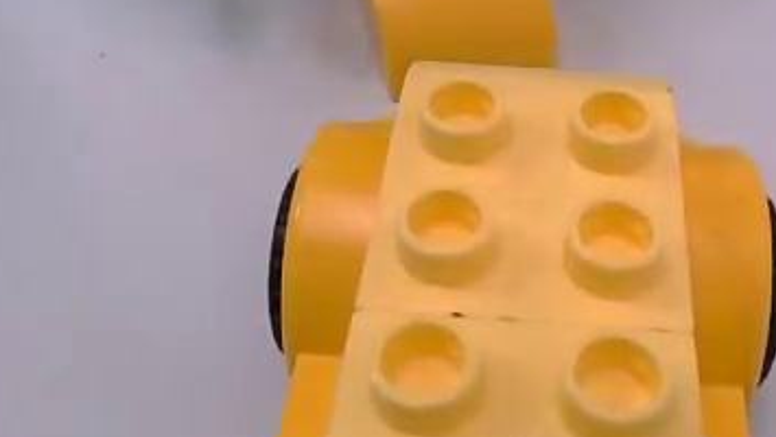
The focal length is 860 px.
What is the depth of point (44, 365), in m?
0.119
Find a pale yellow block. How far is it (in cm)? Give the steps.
Pixel: (532, 182)
Opposite edges: (383, 183), (681, 206)
Span in pixels = √((681 - 383)² + (206 - 183)²) = 299 px
Actual span ≈ 3.0 cm
Depth = focal length · actual span / span in pixels = 860 · 3.0 / 299 = 8.6 cm
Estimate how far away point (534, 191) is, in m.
0.086
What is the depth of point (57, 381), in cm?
11.8
